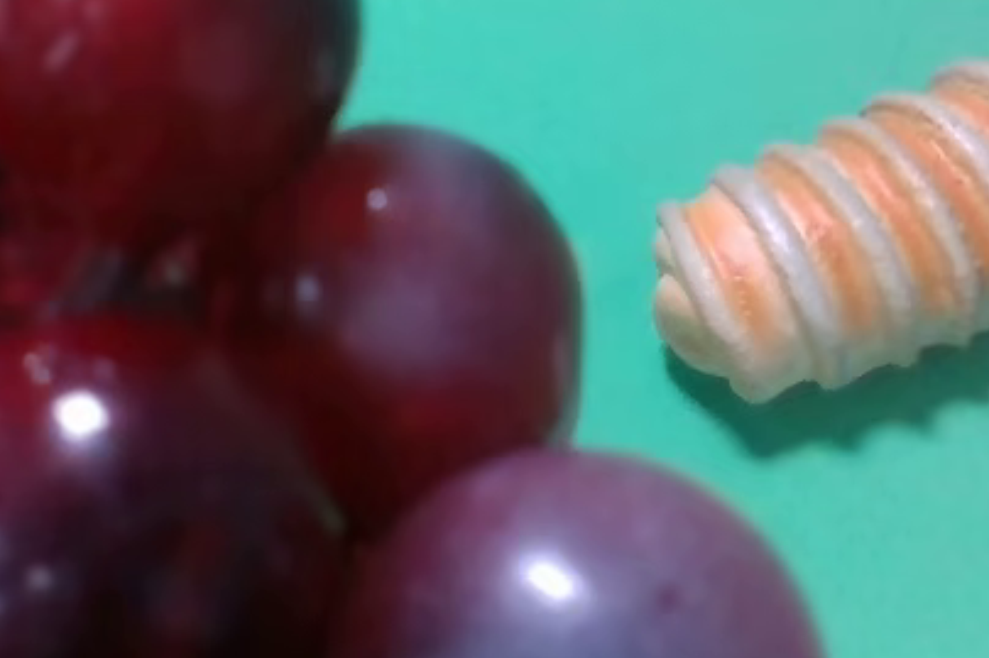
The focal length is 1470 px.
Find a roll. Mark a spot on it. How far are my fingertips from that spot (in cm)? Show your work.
Where the fingertips would meet: pixel (335, 651), depth: about 12.0 cm
Roll: pixel (884, 250), depth: about 31.8 cm
Forward = object depth - fingertip depth = 31.8 - 12.0 = 19.8 cm
Right of the fingertips: about 12.5 cm
Down from the fingertips: about -3.5 cm
Straight-line distance = sqrt(forward^2 + right^2 + down^2) = sqrt(19.8^2 + 12.5^2 + (-3.5)^2) = 23.7 cm
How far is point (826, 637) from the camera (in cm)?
30.5
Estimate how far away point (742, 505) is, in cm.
32.8
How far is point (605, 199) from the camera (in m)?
0.391
